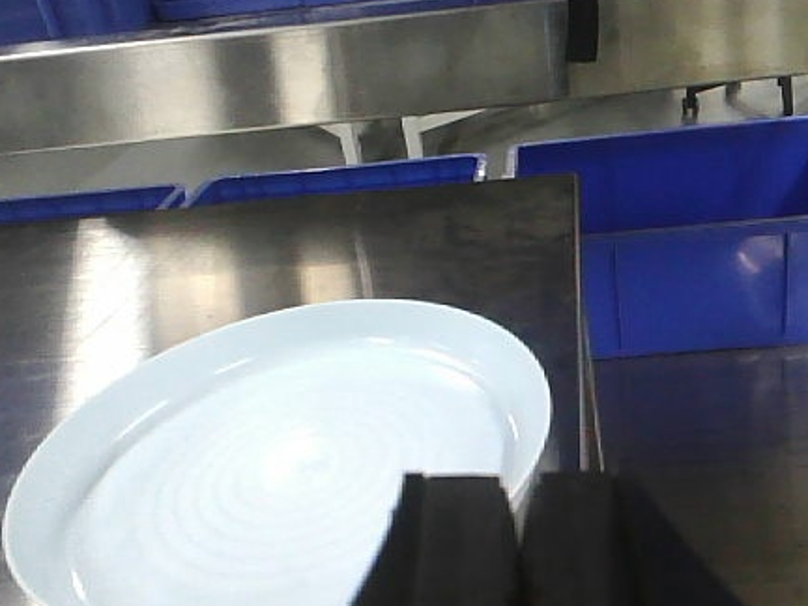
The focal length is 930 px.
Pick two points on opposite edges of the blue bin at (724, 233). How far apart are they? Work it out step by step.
True size ~ 29.6 cm
Opposite edges: (714, 126), (735, 346)
Size in the image = sqrt((735 - 714)**2 + (346 - 126)**2) = 221 px
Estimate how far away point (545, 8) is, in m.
0.523
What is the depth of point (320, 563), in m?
0.307
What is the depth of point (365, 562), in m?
0.306
